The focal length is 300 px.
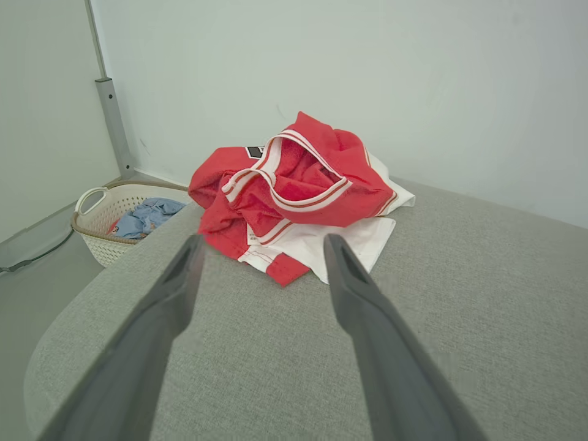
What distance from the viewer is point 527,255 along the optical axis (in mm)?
348

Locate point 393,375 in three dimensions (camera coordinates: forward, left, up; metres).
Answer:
(0.064, -0.020, -0.032)

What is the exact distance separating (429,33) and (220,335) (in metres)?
0.57

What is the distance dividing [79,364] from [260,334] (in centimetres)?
14.3

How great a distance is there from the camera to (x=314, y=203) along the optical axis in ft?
0.88

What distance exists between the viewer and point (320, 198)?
267mm

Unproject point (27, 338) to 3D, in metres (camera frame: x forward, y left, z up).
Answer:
(0.524, 0.524, -0.235)

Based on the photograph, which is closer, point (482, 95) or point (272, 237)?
point (272, 237)

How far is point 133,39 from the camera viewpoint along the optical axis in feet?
2.27

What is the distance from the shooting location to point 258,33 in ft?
1.97

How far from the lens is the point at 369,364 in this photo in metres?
0.07

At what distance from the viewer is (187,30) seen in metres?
0.64

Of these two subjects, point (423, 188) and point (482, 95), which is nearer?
point (423, 188)

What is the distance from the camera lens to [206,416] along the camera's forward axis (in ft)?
0.66

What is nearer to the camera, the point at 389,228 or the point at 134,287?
the point at 134,287

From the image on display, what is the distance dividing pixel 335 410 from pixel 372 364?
17.3 centimetres

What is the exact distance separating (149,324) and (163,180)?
3.115ft

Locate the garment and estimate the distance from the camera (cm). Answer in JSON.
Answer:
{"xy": [298, 196], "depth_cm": 28.2}
